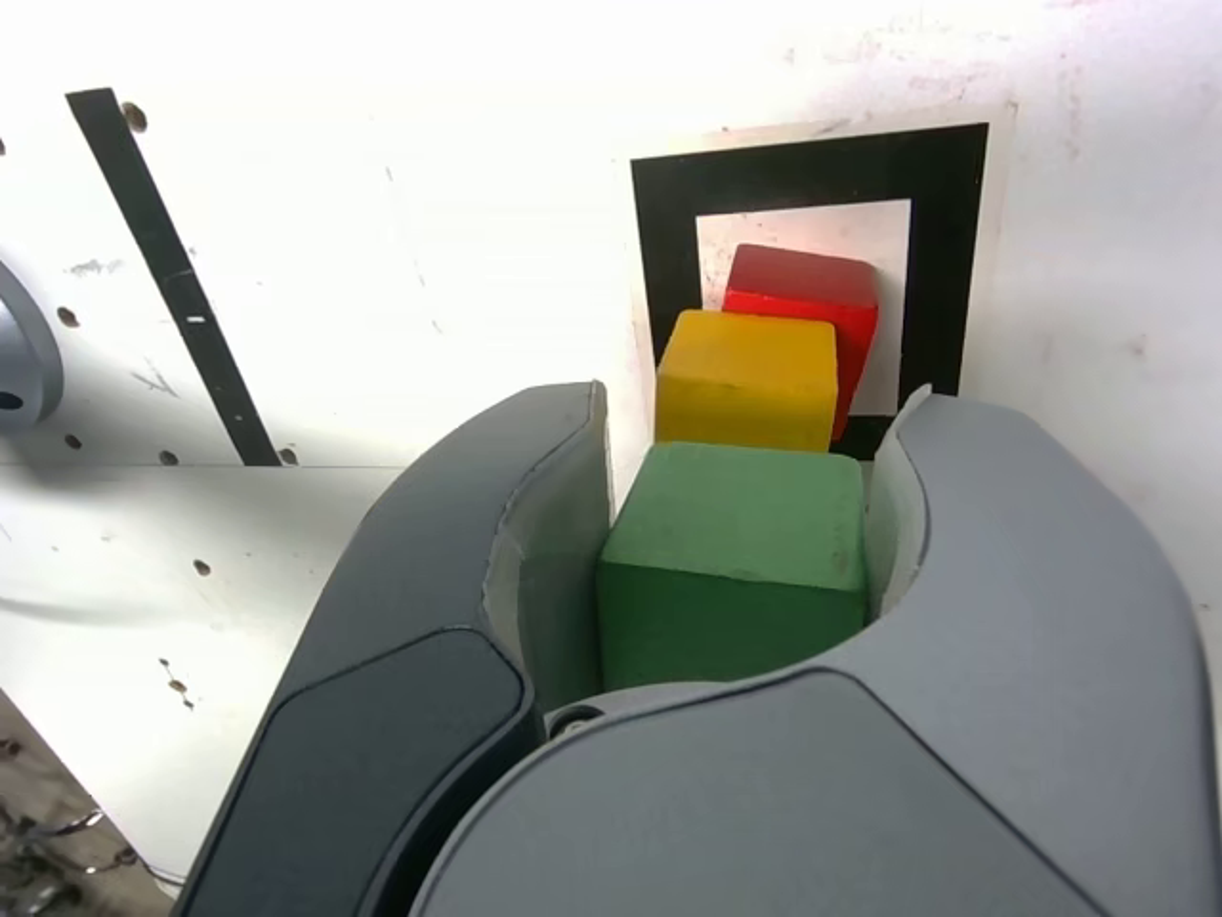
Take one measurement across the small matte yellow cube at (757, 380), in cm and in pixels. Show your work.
Real span ≈ 3.9 cm
Opposite edges: (660, 373), (837, 386)
Span in pixels = √((837 − 660)² + (386 − 373)²) = 177 px
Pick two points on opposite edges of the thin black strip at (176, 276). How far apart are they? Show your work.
Real span ≈ 14.8 cm
Opposite edges: (88, 93), (267, 464)
Span in pixels = √((267 − 88)² + (464 − 93)²) = 412 px
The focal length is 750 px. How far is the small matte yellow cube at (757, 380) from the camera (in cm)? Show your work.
Depth = focal length × real span ÷ span in pixels = 750 × 3.9 ÷ 177 = 16.5 cm
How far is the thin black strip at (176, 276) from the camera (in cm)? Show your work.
Depth = focal length × real span ÷ span in pixels = 750 × 14.8 ÷ 412 = 26.9 cm
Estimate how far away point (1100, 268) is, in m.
0.208
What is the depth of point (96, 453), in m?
0.345
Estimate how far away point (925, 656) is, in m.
0.062
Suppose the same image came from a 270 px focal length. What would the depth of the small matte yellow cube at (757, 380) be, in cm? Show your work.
Depth = focal length × real span ÷ span in pixels = 270 × 3.9 ÷ 177 = 5.9 cm
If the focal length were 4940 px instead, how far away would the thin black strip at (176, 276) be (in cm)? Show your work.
Depth = focal length × real span ÷ span in pixels = 4940 × 14.8 ÷ 412 = 177.5 cm
